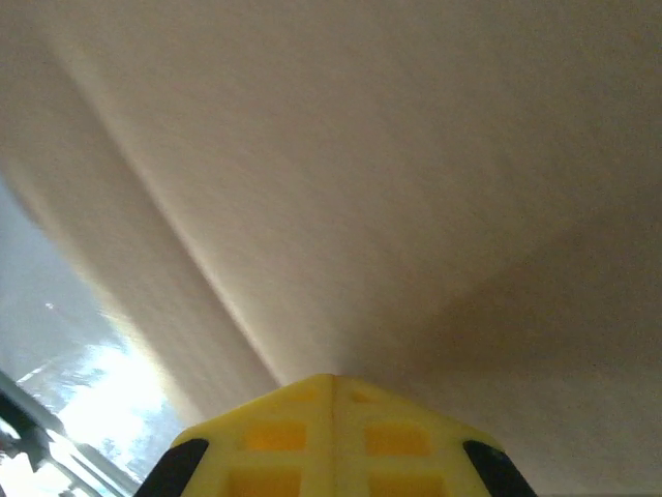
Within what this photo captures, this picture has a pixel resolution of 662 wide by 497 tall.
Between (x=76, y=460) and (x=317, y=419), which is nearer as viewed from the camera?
(x=317, y=419)

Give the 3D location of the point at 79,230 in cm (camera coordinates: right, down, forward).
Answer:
(-8.4, -0.6, 13.6)

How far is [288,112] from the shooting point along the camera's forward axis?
0.080 m

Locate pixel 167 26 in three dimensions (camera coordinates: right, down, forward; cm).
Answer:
(-3.4, -4.7, 8.5)

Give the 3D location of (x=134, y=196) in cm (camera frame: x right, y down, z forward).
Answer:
(-5.5, -1.5, 11.4)

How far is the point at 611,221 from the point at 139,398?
0.180 m

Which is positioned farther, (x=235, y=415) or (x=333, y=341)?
(x=333, y=341)

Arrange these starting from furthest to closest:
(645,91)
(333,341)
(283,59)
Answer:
(333,341)
(283,59)
(645,91)

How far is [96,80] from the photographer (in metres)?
0.102

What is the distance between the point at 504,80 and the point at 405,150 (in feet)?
0.062

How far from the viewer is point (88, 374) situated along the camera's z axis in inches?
7.38

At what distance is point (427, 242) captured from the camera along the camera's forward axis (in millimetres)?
78

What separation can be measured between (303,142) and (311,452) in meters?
0.056

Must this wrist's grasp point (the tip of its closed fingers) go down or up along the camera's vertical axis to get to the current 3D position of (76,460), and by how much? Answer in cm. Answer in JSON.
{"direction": "down", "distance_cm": 10.4}

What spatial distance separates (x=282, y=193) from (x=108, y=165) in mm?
59

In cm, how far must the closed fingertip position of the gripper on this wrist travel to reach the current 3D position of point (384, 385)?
1.3

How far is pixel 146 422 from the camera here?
0.180 metres

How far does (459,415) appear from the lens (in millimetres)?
92

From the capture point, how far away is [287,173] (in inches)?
3.41

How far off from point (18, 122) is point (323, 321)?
11.4 cm

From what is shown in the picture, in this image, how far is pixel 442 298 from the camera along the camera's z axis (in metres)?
0.082

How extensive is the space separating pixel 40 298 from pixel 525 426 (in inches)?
7.52

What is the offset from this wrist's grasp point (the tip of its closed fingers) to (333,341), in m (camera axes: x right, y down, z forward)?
(0.000, -0.010, 0.008)

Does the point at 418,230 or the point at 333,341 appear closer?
the point at 418,230

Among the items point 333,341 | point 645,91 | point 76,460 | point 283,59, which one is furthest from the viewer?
point 76,460

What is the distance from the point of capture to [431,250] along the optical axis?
0.257 feet

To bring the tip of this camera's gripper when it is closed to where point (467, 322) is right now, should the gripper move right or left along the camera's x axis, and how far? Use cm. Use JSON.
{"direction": "right", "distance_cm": 2.6}
